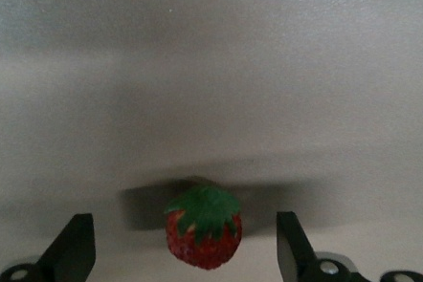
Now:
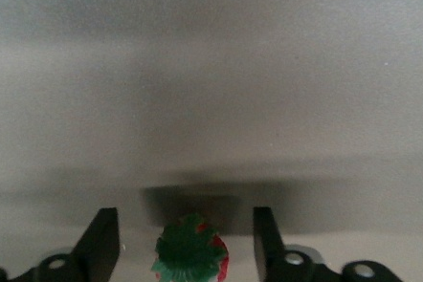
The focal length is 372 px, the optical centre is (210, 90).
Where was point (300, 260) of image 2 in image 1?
on the gripper
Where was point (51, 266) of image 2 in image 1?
on the gripper
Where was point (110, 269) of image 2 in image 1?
on the gripper
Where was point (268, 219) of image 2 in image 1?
on the gripper
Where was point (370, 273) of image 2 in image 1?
on the gripper
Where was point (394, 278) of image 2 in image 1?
on the gripper
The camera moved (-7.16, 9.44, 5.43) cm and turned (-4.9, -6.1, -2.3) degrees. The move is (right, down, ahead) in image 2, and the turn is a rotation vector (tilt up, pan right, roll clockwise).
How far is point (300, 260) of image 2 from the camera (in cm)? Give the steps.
In image 1: it moves with the camera, so can't triangulate
Depth by eye ≈ 11.2 cm
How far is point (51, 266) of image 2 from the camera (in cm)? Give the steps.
In image 1: it moves with the camera, so can't triangulate
Depth by eye ≈ 11.2 cm
